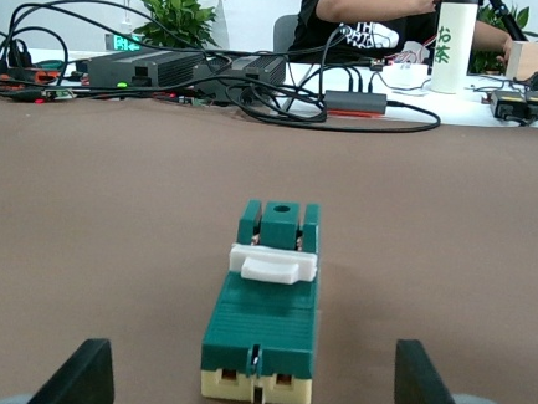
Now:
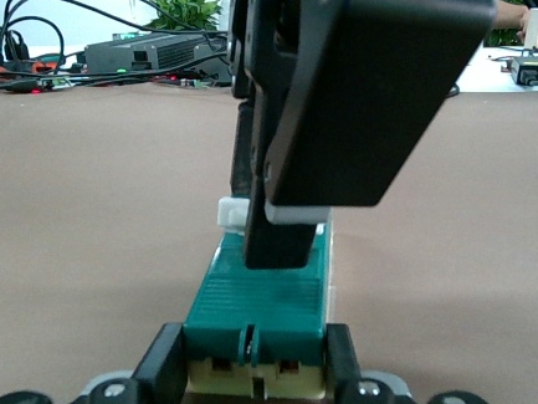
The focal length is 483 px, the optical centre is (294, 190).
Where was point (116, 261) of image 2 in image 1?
[130, 279]
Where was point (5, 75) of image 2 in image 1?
[9, 82]
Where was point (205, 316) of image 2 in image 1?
[219, 335]
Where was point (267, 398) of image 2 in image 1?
[264, 403]
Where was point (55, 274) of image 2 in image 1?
[77, 288]
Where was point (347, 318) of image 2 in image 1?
[329, 338]
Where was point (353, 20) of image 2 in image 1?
moved
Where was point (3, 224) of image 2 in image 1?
[25, 238]
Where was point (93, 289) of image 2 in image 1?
[112, 303]
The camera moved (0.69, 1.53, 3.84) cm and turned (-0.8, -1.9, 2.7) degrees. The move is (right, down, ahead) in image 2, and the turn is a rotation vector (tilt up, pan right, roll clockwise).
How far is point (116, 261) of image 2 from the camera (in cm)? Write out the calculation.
Match in image 1: (130, 279)
Lens distortion: small
Without the rotation = (130, 279) rotated by (0.8, 1.9, -2.7) degrees = (152, 278)
Disparity in x = 152 - 116 = 36 px
Pixels from centre = 152 - 294 = -142 px
Depth = (focal length * move right - pixels from centre * move ahead) / disparity = (483 * 0.69 - (-142) * 3.84) / 36 = (333.27 - (-545.28)) / 36 = 878.55 / 36 = 24.4 cm
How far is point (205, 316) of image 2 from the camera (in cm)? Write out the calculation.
Match in image 1: (219, 335)
Lens distortion: small
Without the rotation = (219, 335) rotated by (0.8, 1.9, -2.7) degrees = (242, 330)
Disparity in x = 242 - 205 = 37 px
Pixels from centre = 242 - 294 = -52 px
Depth = (focal length * move right - pixels from centre * move ahead) / disparity = (483 * 0.69 - (-52) * 3.84) / 37 = (333.27 - (-199.68)) / 37 = 532.95 / 37 = 14.4 cm
